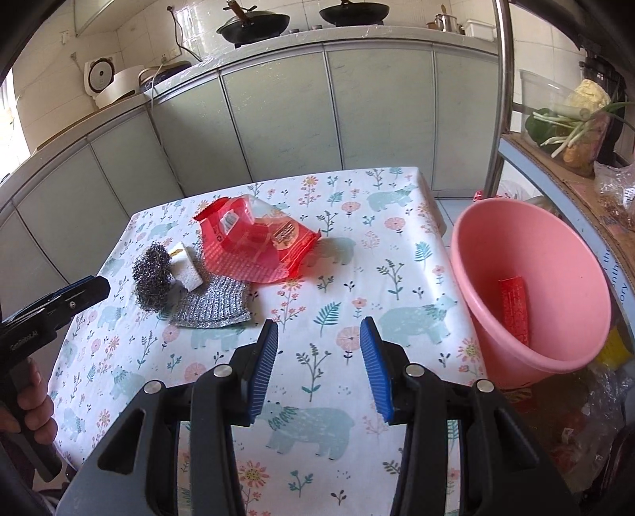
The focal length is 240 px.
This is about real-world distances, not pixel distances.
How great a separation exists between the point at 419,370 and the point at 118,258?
0.441 metres

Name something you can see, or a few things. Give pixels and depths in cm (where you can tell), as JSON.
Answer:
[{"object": "pink bucket", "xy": [468, 254]}, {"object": "white sponge block", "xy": [187, 270], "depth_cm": 22.3}, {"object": "flat silver mesh cloth", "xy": [213, 305]}, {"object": "red snack wrapper", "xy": [254, 241], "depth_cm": 25.1}]

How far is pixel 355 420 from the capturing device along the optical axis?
0.132 m

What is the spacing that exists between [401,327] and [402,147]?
2.937 ft

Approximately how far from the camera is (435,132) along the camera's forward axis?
0.790m

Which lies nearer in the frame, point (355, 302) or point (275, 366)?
point (275, 366)

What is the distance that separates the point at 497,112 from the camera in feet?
1.130

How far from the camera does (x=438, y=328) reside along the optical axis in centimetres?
16.5

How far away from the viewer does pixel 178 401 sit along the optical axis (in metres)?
0.062

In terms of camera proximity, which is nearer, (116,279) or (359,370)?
(359,370)

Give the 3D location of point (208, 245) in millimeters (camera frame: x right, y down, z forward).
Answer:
(-105, -16, 218)

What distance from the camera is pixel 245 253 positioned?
24.1 cm

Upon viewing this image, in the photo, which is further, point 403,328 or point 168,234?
point 168,234

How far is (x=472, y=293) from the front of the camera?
164 millimetres

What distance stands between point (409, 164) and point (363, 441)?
1.008m

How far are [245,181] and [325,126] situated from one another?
425mm

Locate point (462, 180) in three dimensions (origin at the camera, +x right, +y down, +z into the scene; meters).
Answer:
(0.658, -0.373, 0.927)

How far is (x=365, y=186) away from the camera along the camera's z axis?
0.307 meters
